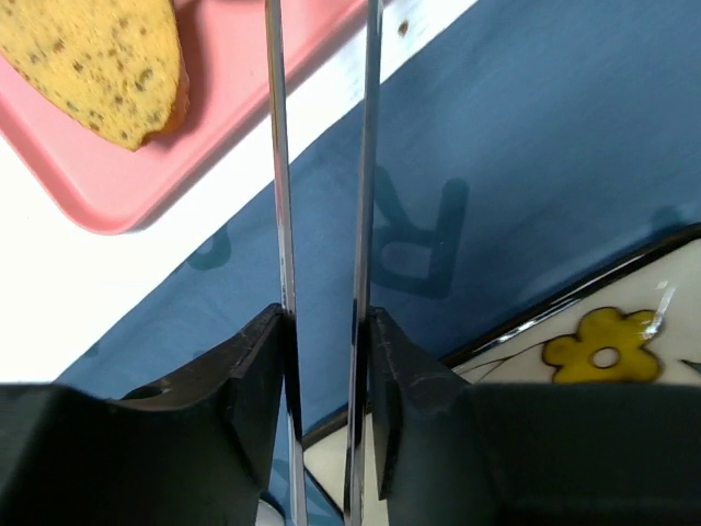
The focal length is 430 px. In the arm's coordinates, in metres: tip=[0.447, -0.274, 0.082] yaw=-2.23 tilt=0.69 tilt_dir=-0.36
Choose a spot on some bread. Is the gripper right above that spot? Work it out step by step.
Bread: at (103, 59)
Spot straight below the gripper: (360, 276)
Error right in the image ≈ -0.110 m
Error up in the image ≈ 0.096 m
Image right, in the arm's axes = (cos(yaw), sin(yaw)) = (cos(-2.23), sin(-2.23)) = (-0.612, -0.790)
Image up, in the arm's axes = (-sin(yaw), cos(yaw)) = (0.790, -0.612)
Move = error right * image right + error up * image up = -0.110 * (-0.612, -0.790) + 0.096 * (0.790, -0.612) = (0.143, 0.028) m
New position = tip + move = (0.447, -0.274) + (0.143, 0.028) = (0.590, -0.246) m
Length of the move = sqrt(0.143^2 + 0.028^2) = 0.146 m
Lined up (within 0.02 m)? 0.146 >= 0.02, so no
